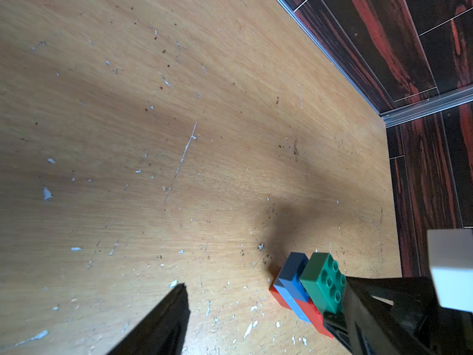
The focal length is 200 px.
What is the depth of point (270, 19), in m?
0.334
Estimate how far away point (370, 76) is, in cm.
54.8
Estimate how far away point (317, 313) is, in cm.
20.2
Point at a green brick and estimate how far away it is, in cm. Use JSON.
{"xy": [322, 279], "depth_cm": 17.7}
